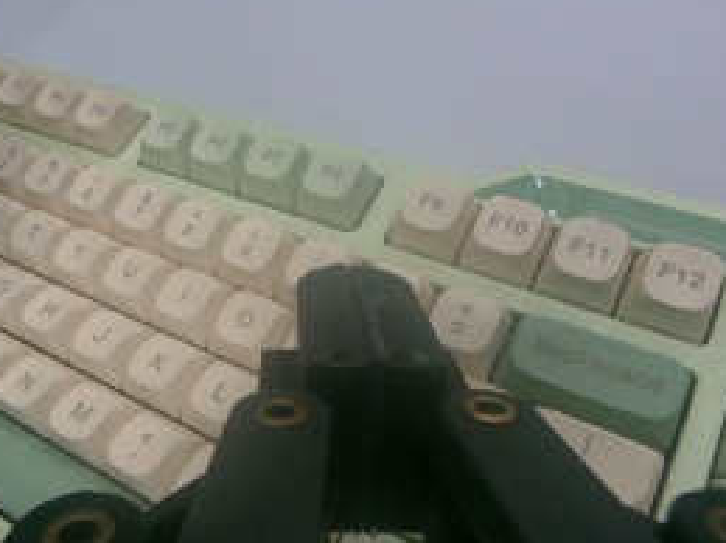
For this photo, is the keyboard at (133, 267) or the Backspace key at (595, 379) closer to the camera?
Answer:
the Backspace key
